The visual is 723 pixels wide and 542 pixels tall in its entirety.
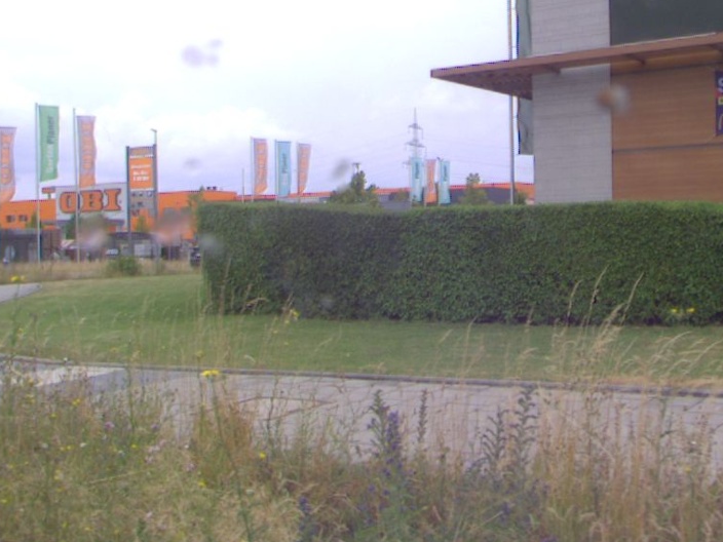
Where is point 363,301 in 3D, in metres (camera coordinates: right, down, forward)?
(0.05, 0.40, 13.94)

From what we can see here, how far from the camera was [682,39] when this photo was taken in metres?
16.7

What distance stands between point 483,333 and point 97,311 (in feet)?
27.1

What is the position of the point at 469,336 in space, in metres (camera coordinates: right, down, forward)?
(1.27, 0.72, 11.52)

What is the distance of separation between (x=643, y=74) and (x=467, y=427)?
40.6 feet

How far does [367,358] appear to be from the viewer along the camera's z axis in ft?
33.3

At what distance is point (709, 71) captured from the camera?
1664cm

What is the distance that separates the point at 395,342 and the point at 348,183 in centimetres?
4222

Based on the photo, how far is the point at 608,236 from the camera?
11453mm

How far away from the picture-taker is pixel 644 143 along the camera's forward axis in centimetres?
1741

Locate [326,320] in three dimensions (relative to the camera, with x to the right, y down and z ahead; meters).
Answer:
(-0.46, 0.67, 14.16)

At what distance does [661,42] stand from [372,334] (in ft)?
24.7

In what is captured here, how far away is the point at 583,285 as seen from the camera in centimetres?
1171

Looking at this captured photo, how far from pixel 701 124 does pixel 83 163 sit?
176ft

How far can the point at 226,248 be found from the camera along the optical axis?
15804mm

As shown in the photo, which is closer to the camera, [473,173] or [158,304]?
[158,304]

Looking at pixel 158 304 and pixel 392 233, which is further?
pixel 158 304

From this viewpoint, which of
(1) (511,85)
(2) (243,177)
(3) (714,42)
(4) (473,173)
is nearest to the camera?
(3) (714,42)

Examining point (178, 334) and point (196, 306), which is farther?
point (196, 306)

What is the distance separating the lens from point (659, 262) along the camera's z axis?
1112 cm

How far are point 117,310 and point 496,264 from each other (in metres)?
7.75

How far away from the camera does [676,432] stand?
609cm

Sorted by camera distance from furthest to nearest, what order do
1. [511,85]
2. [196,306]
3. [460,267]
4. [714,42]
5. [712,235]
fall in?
1. [511,85]
2. [196,306]
3. [714,42]
4. [460,267]
5. [712,235]
